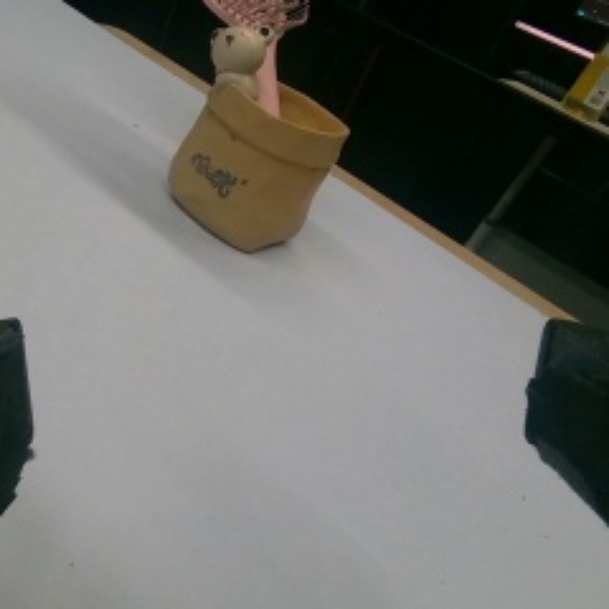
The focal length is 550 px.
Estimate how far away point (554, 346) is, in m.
0.08
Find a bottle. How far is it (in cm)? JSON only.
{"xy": [607, 69], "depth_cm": 109.9}
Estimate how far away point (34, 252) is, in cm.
24.1
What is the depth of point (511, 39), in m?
1.41
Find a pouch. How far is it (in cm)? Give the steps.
Location: (255, 158)
Opposite edges: (191, 130), (312, 193)
Apparent size = sqrt((312 - 191)^2 + (193 - 130)^2) = 136 px
True size: about 7.6 cm
Distance = focal length * true size / apparent size = 550 * 7.6 / 136 = 30.7 cm
